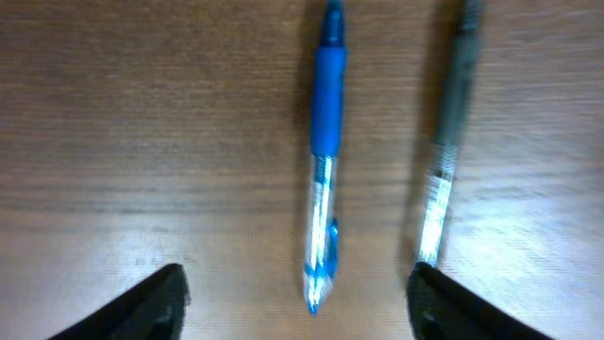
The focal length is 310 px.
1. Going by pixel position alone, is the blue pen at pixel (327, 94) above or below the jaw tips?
The blue pen at pixel (327, 94) appears above the jaw tips in the shot.
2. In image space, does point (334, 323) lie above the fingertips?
No.
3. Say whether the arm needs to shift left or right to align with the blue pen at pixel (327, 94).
Right for the blue pen at pixel (327, 94).
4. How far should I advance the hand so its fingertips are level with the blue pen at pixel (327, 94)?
About 4.3 cm along the axis.
